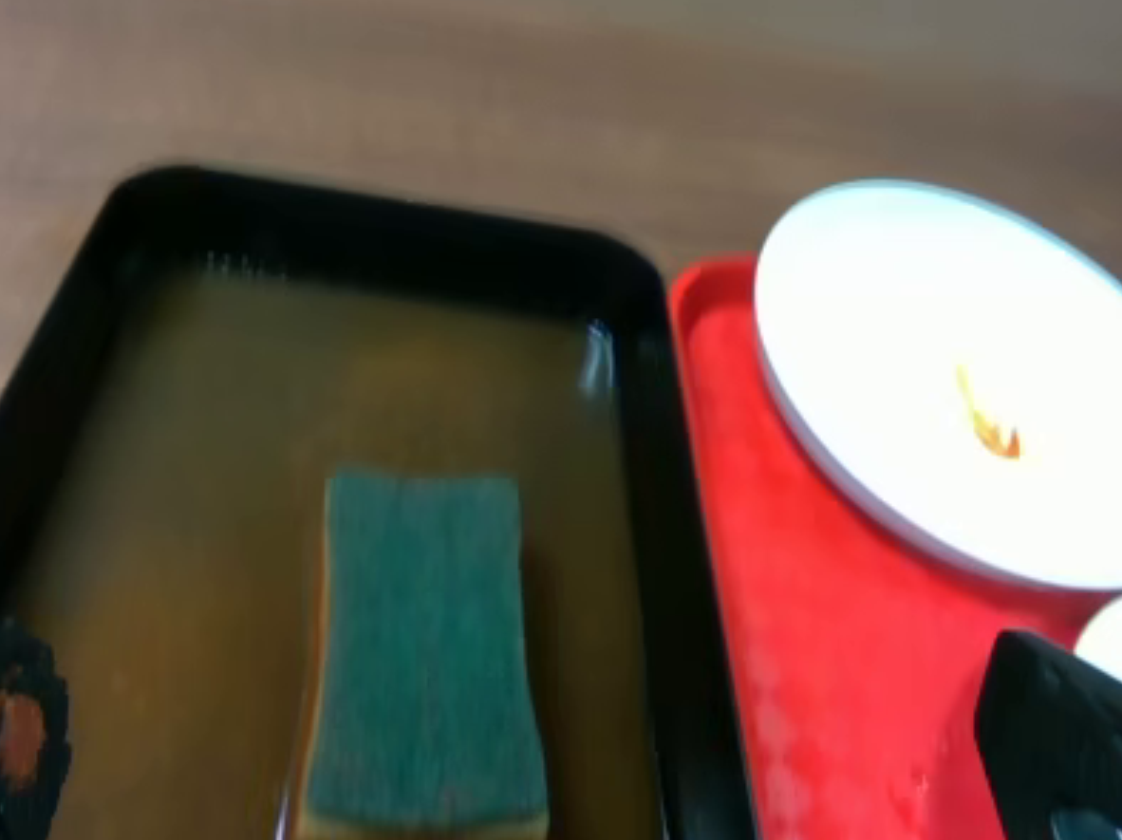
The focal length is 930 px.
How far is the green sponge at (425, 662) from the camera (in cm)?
21.8
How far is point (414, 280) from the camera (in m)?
0.337
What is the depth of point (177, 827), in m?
0.205
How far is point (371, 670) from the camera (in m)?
0.211
